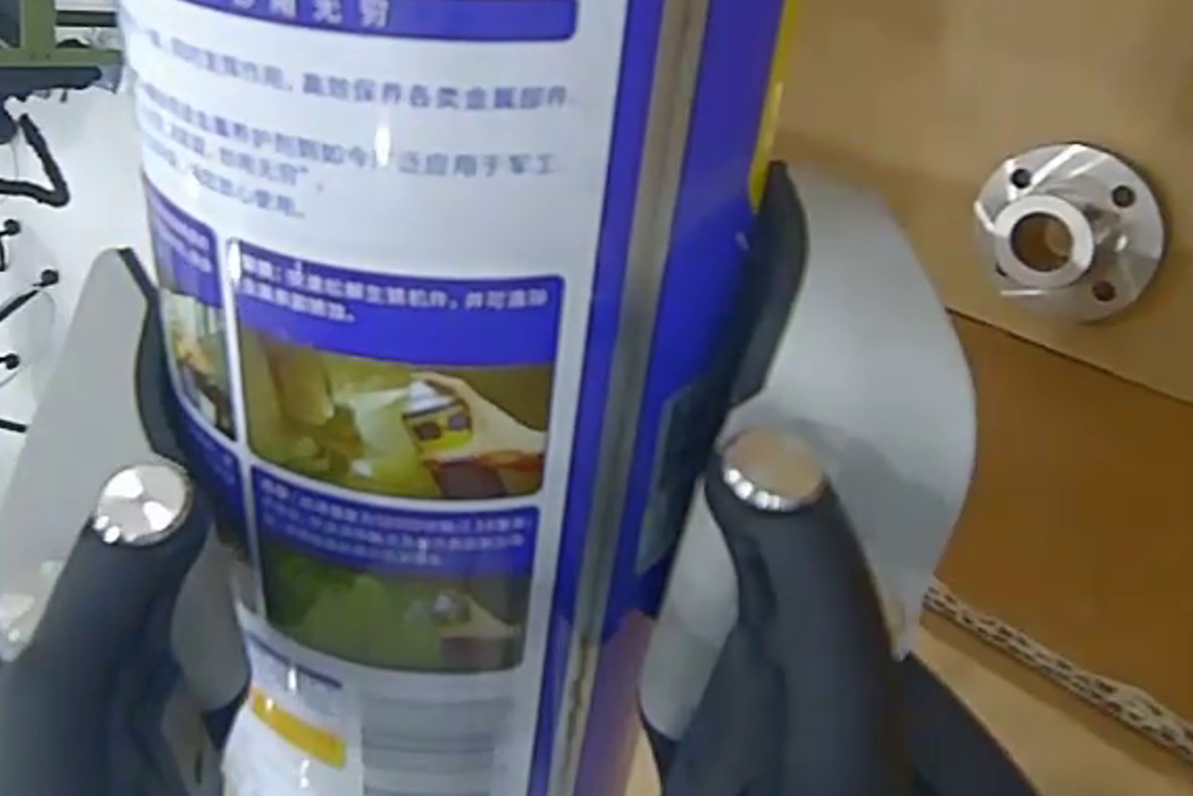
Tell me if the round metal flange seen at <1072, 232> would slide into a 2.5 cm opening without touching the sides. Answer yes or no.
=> No.
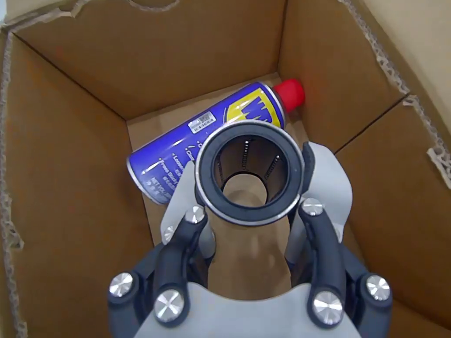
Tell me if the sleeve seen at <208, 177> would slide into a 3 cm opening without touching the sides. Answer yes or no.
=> No.
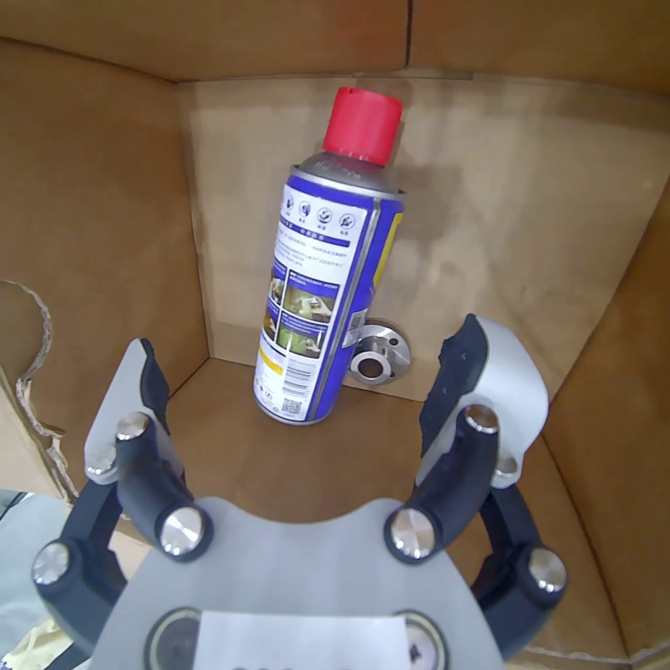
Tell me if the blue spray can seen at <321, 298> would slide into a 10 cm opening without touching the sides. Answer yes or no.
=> Yes.
